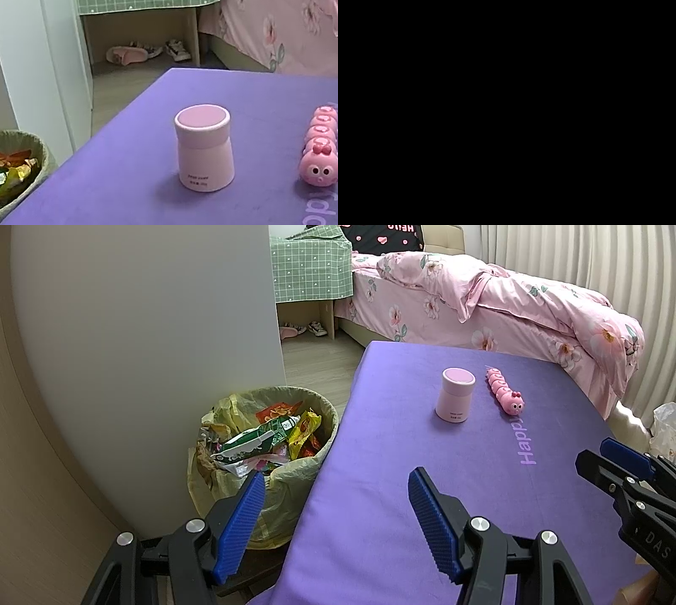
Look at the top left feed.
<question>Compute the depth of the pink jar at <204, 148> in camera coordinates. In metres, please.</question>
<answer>Close to 0.339 metres.</answer>
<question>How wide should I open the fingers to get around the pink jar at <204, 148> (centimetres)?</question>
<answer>Approximately 4.9 centimetres.</answer>
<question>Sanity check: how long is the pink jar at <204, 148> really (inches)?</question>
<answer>My estimate is 3.3 inches.</answer>
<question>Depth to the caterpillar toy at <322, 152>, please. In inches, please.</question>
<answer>The depth is 12.9 inches.</answer>
